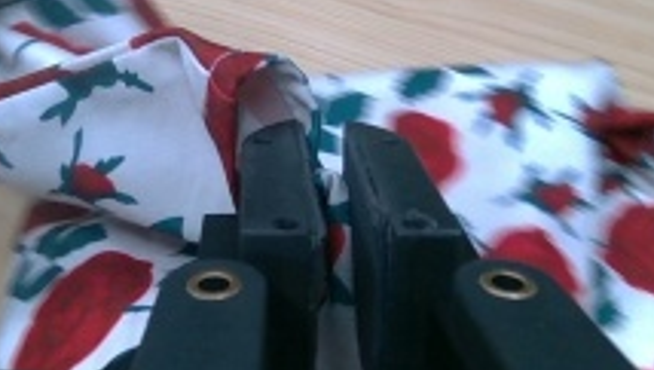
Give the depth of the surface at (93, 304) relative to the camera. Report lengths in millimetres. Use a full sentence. The surface at (93, 304) has a depth from the camera of 159 millimetres.
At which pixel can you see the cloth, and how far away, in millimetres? (258, 93), 110 millimetres
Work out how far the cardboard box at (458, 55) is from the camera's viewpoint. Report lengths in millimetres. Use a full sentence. I can't answer that: there isn't a cardboard box in the photo.
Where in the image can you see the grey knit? This photo doesn't show any grey knit.
